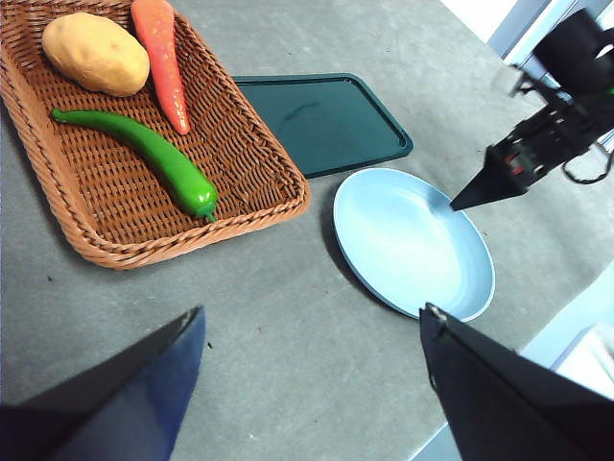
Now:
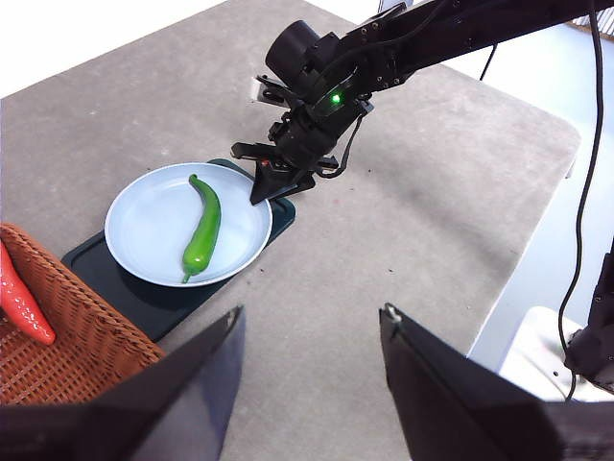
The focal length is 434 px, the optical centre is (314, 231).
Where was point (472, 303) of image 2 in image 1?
[555, 294]
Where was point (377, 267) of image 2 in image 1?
[477, 226]
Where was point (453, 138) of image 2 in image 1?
hidden
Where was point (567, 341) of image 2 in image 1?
out of view
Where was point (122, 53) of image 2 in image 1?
out of view
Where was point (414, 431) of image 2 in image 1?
on the gripper
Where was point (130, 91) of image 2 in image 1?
out of view
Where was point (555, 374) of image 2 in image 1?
out of view
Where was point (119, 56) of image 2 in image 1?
out of view
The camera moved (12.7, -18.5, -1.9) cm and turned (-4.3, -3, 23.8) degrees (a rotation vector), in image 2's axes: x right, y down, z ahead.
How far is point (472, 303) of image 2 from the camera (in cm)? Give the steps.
Same point in image 1: (555, 294)
Lens distortion: small
Without the rotation = (555, 294) rotated by (4.3, 3, -23.8) degrees = (584, 153)
Parallax in y = 153 - 303 = -150 px
Pixels from centre = 153 - 231 = -78 px
Depth = (focal length * move down - pixels from centre * move ahead) / parallax = (434 * (-18.5) - (-78) * (-1.9)) / (-150) = (-8029 - 148.2) / (-150) = -8177.2 / (-150) = 54.5 cm
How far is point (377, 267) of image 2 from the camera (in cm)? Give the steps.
Same point in image 1: (477, 226)
Lens distortion: small
Without the rotation = (477, 226) rotated by (4.3, 3, -23.8) degrees = (481, 122)
Parallax in y = 122 - 267 = -145 px
Pixels from centre = 122 - 231 = -109 px
Depth = (focal length * move down - pixels from centre * move ahead) / parallax = (434 * (-18.5) - (-109) * (-1.9)) / (-145) = (-8029 - 207.1) / (-145) = -8236.1 / (-145) = 56.8 cm
